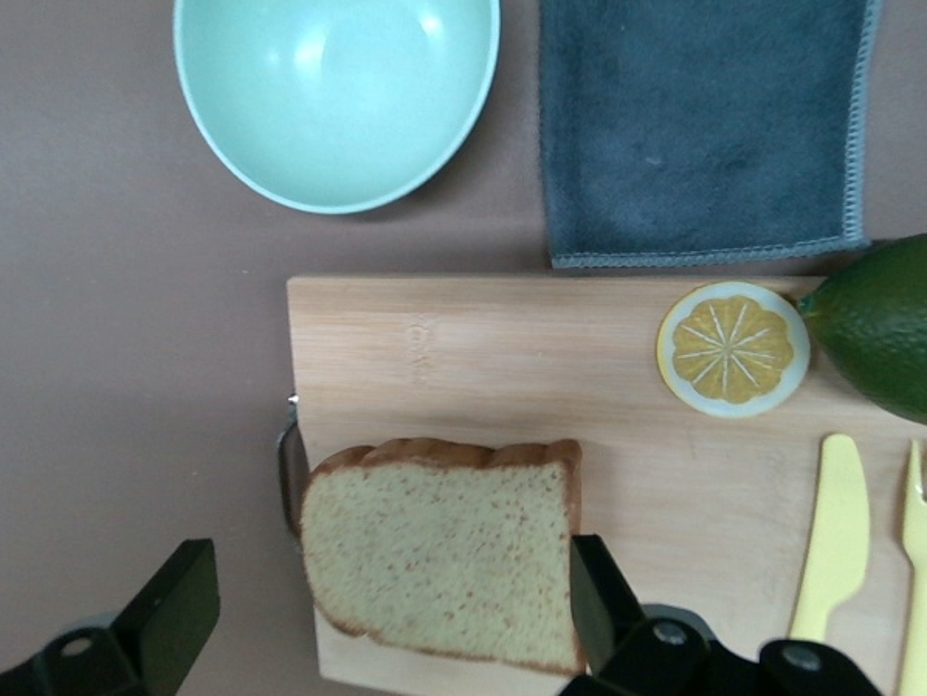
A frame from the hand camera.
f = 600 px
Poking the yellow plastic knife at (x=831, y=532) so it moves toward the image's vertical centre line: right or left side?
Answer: right
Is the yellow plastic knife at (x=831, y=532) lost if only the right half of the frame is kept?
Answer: no
